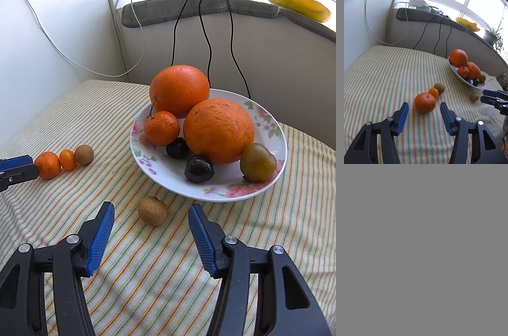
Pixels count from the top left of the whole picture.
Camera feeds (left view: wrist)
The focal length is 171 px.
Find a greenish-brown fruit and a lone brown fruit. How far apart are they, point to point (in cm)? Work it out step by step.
Greenish-brown fruit: pixel (258, 162), depth ≈ 11.9 cm
Lone brown fruit: pixel (152, 214), depth ≈ 13.6 cm
Gap across the image ≈ 9.6 cm
Depth gap = 13.6 - 11.9 = 1.7 cm
Total distance = √(gap across the image² + depth gap²) = √(9.6² + 1.7²) = 9.7 cm
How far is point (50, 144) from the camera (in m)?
0.257
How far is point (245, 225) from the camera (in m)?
0.132
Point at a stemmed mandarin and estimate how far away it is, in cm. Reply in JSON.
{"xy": [162, 128], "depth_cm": 16.3}
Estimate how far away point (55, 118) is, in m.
0.317
